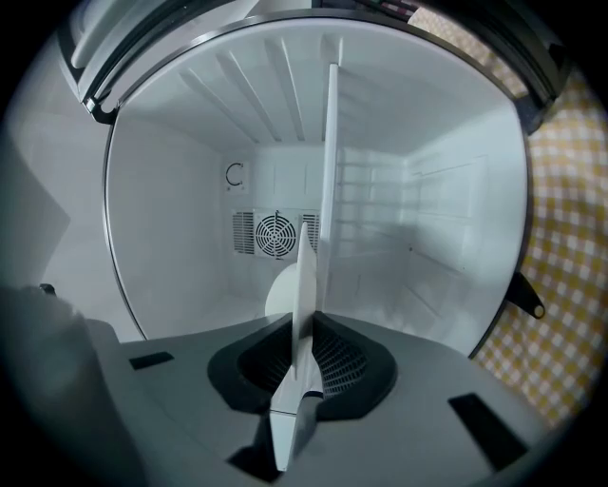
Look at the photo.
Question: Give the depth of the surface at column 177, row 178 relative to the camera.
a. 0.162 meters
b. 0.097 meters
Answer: a.

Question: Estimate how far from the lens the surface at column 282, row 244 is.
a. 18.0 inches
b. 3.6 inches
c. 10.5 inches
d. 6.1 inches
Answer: c.

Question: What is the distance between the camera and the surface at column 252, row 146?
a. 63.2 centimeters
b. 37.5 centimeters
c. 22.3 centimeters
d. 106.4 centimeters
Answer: c.

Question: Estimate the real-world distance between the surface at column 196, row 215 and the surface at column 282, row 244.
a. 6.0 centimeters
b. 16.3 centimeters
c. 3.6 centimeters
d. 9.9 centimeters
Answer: b.

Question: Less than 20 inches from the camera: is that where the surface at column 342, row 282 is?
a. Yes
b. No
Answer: a.

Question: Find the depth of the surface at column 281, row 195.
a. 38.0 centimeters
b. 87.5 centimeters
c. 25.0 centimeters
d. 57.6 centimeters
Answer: c.

